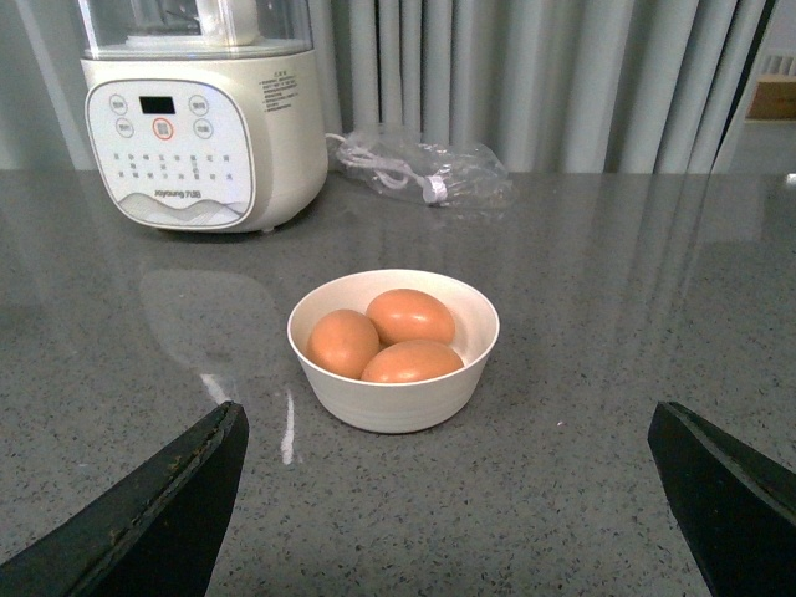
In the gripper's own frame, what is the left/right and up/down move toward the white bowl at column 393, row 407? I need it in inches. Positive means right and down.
(-0.4, 3.7)

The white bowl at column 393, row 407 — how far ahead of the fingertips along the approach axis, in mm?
108

